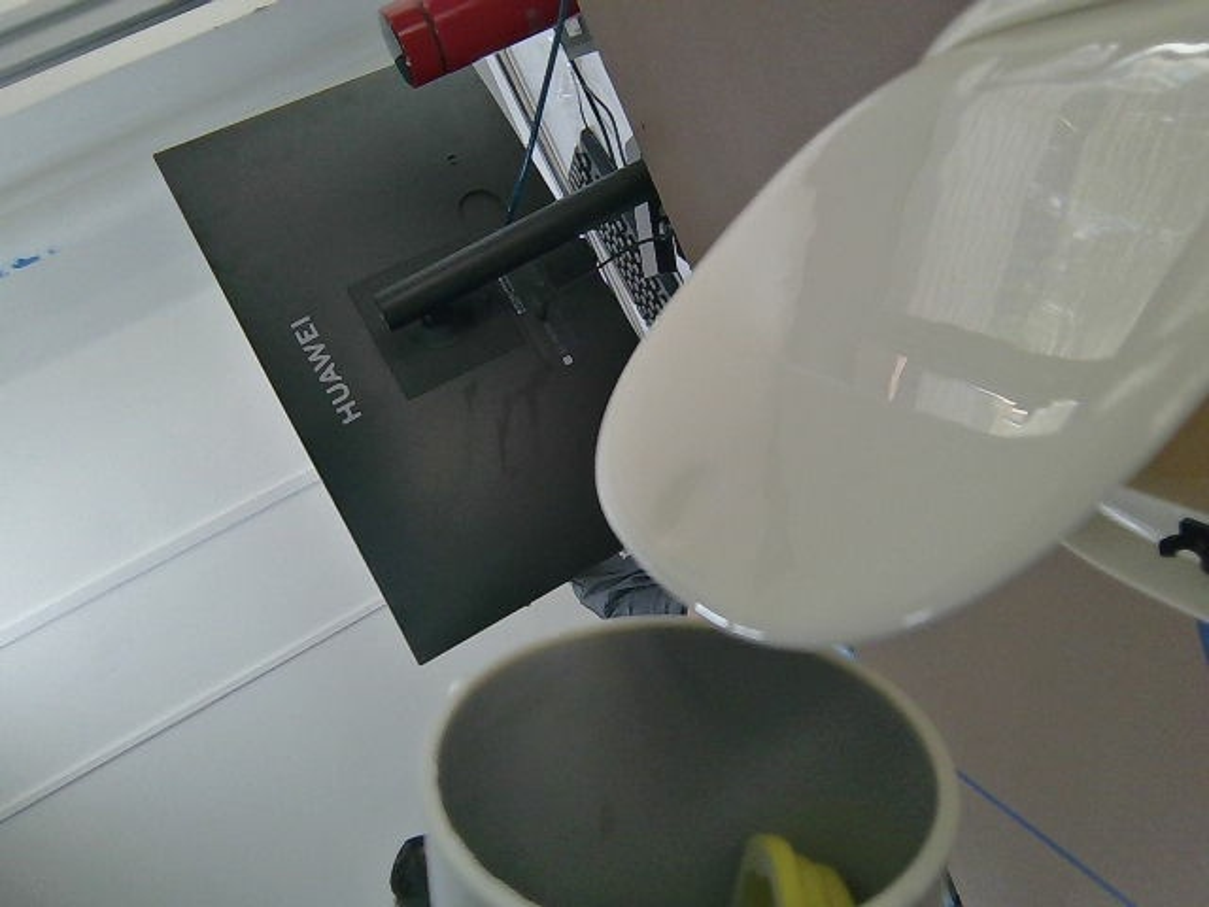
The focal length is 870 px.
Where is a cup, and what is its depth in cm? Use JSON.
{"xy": [607, 770], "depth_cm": 17.2}
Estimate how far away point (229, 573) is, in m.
2.461
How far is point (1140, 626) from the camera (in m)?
0.423
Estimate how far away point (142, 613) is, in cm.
240.8
